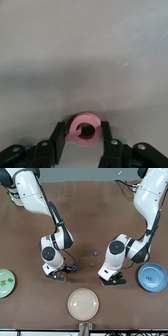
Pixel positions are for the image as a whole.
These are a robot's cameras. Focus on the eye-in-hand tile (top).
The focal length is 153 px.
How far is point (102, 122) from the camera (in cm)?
15.1
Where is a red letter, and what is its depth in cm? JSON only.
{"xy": [86, 118], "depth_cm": 14.3}
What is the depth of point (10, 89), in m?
0.16
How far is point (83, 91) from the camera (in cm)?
15.2
